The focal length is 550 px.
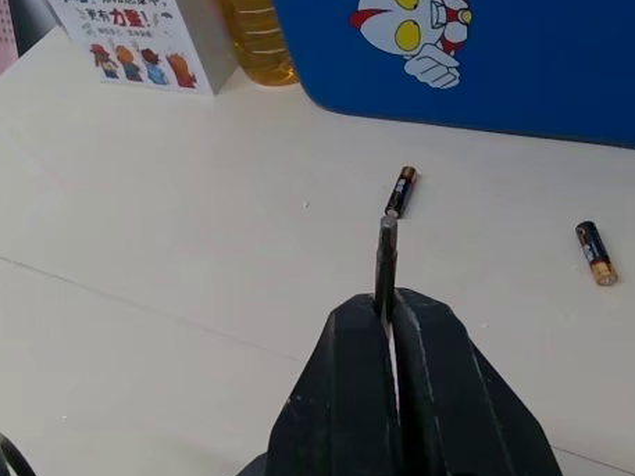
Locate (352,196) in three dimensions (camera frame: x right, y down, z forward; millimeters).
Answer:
(30, -36, 482)

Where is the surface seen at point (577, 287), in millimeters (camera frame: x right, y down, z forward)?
(184, 36, 384)

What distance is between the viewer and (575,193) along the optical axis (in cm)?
43.8

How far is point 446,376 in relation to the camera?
2.72 inches

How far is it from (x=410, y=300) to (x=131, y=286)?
0.42 metres

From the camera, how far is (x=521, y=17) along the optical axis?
403mm

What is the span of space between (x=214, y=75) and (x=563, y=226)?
38.8 cm

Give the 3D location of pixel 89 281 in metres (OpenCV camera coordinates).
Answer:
(-0.199, 0.038, 0.483)

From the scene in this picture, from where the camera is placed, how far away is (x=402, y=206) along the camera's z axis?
0.45 meters

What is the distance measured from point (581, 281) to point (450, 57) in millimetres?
205

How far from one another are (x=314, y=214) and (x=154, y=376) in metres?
0.18

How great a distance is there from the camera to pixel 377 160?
1.652ft

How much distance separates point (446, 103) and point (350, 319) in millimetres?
439

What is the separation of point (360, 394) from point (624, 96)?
437mm

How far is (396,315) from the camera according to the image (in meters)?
0.09

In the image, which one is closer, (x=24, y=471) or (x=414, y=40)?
(x=24, y=471)

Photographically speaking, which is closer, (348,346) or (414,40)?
(348,346)

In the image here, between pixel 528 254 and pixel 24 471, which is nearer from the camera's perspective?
pixel 24 471

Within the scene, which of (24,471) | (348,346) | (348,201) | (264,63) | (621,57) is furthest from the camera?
(264,63)

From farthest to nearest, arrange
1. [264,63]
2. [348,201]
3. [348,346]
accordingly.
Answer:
1. [264,63]
2. [348,201]
3. [348,346]

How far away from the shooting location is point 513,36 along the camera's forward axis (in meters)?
0.42

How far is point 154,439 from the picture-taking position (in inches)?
14.85

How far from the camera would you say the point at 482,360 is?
74 millimetres
